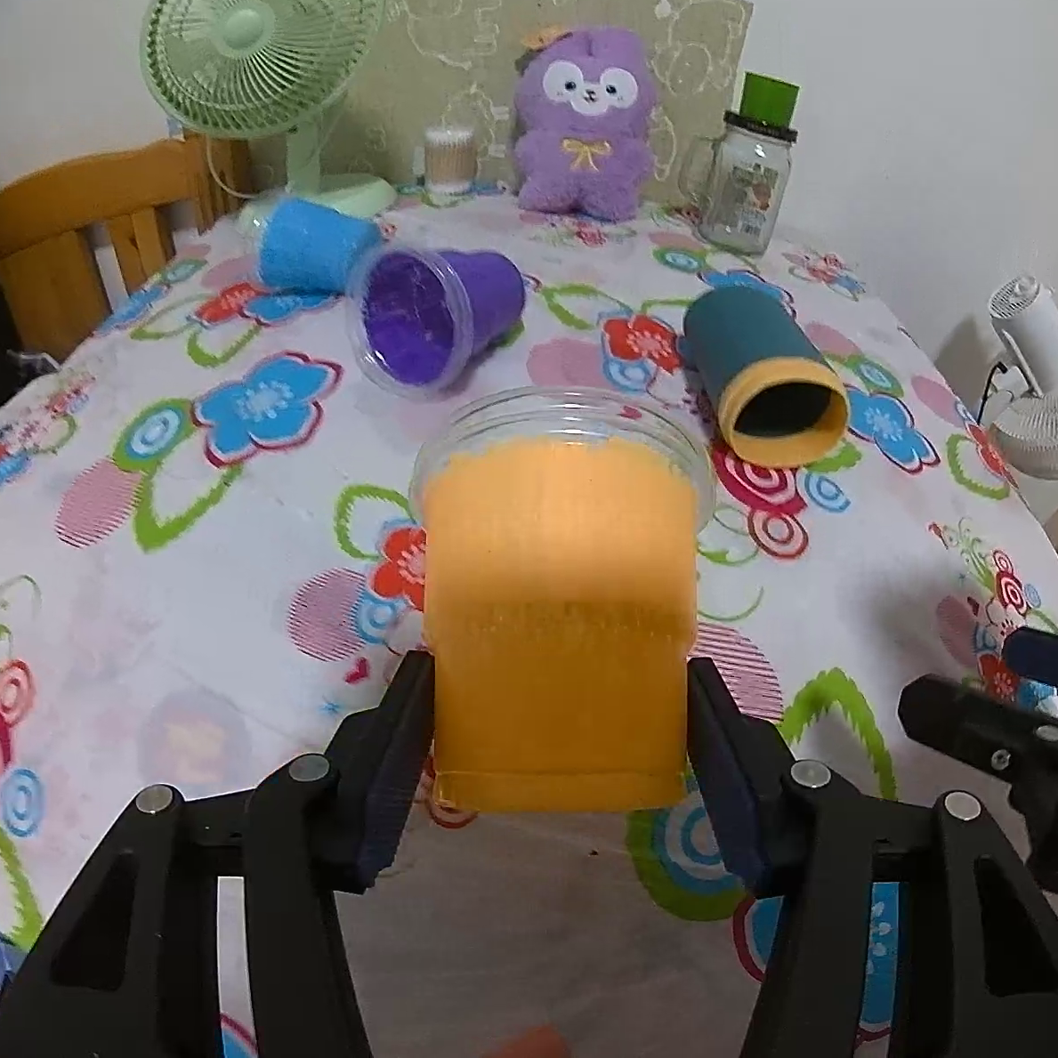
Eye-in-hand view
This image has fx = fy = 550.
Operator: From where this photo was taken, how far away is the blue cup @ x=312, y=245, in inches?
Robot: It's 11.9 inches away.
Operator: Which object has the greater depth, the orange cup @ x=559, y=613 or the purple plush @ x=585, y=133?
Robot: The purple plush is more distant.
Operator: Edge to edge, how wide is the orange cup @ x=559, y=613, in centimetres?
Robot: About 5.7 centimetres.
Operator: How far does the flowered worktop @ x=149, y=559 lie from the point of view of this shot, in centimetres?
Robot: 19.0 centimetres.
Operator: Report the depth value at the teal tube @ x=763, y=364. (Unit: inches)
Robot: Close to 9.0 inches.
